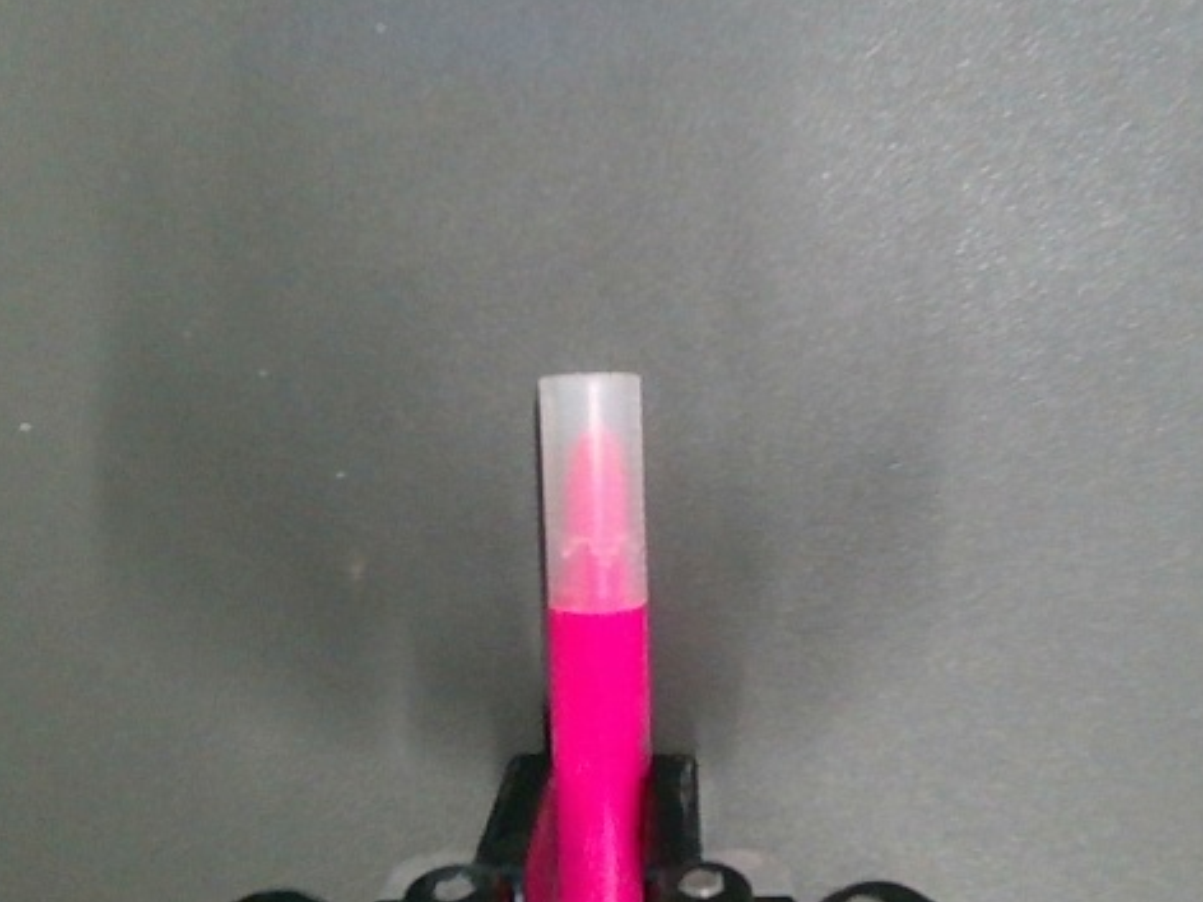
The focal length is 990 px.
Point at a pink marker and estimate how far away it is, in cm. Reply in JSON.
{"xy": [590, 411], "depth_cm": 15.1}
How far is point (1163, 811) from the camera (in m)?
0.16
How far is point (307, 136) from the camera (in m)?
0.16
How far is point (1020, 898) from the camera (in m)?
0.16
